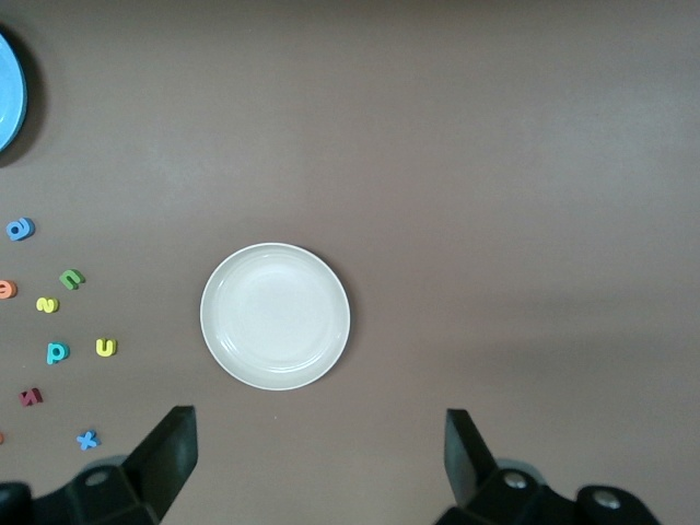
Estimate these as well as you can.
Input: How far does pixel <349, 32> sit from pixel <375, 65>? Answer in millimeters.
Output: About 52 mm apart.
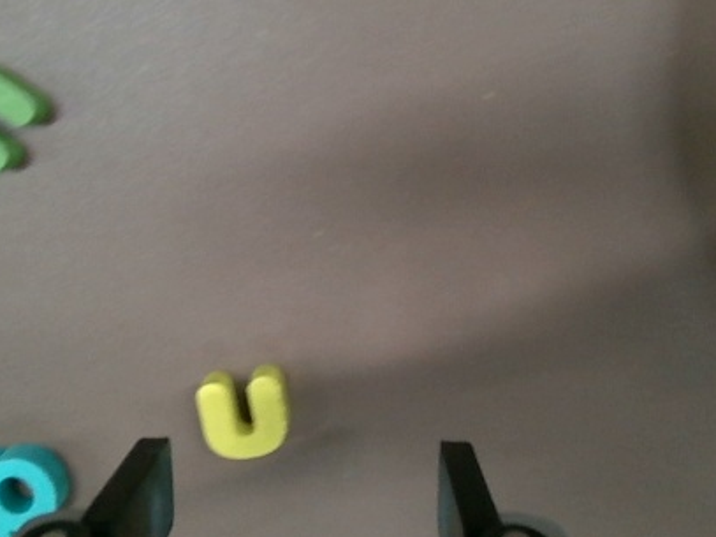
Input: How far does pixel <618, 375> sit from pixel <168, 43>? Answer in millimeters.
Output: About 155 mm apart.
